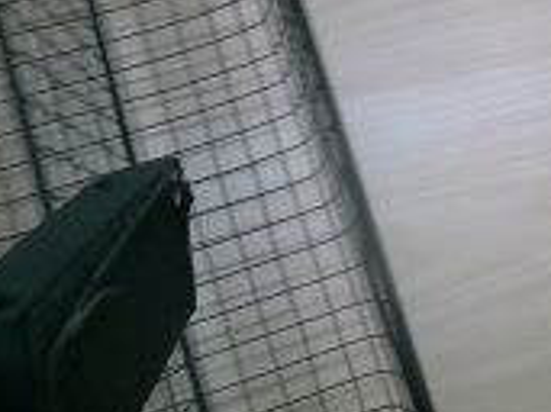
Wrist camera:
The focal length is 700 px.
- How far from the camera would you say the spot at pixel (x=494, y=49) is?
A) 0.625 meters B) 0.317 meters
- B
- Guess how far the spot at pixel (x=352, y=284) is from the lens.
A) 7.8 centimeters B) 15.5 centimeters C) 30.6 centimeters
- C
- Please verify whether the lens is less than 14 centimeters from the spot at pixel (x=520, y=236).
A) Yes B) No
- B
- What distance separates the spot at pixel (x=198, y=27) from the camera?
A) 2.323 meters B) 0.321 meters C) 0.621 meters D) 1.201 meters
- B
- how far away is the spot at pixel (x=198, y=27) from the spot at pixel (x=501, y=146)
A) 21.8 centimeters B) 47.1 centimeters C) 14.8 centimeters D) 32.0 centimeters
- C
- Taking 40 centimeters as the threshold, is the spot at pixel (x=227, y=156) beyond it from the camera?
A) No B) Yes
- A
